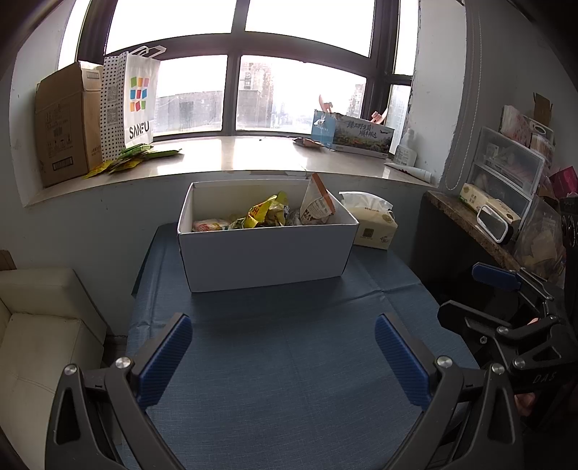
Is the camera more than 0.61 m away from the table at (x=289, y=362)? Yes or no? No.
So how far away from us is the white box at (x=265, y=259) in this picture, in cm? About 35.3 cm.
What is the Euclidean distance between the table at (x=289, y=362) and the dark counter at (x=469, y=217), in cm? About 70.7 cm.
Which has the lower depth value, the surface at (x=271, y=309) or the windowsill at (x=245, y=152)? The surface at (x=271, y=309).
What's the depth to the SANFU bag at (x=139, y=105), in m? About 0.575 m.
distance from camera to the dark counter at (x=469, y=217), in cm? About 54.0 cm.
